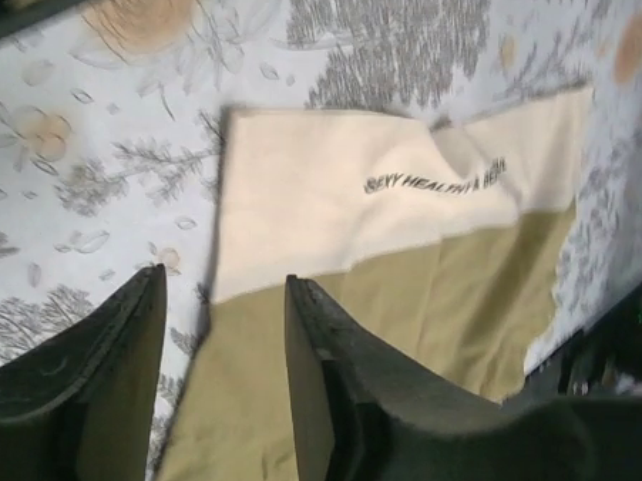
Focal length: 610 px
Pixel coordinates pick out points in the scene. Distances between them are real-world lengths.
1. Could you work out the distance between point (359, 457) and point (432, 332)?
31.5 centimetres.
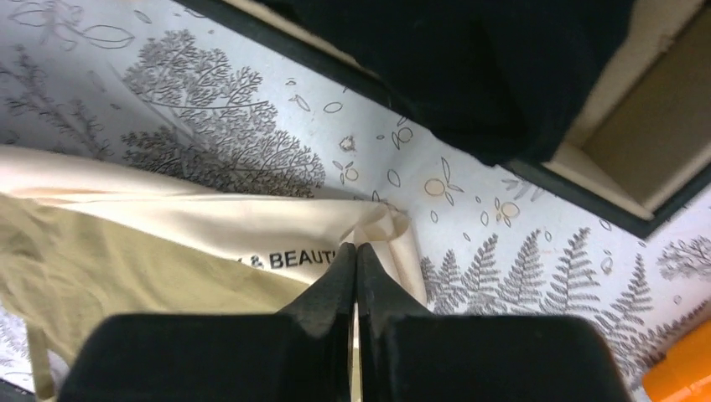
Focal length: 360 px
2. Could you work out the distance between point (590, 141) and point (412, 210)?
7.2 centimetres.
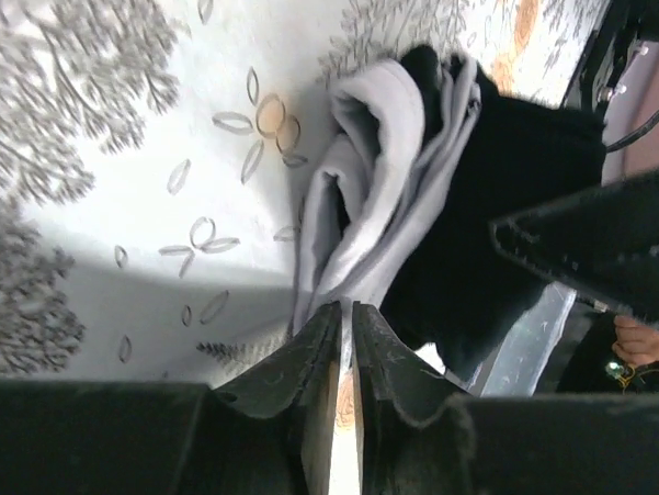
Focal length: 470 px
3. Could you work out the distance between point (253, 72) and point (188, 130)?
2.1 centimetres.
